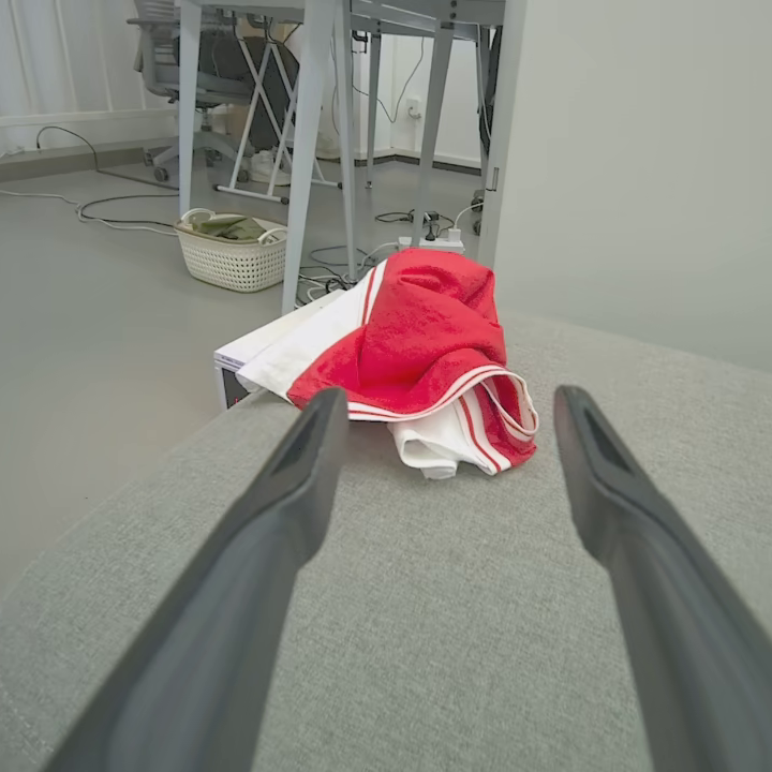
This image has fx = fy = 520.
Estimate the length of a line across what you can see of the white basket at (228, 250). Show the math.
Real size ≈ 21.7 cm
Opposite edges: (223, 287), (235, 213)
Size in pixels = √((235 - 223)² + (287 - 213)²) = 75 px
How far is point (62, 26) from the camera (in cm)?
224.3
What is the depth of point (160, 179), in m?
2.45
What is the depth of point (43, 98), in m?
2.29
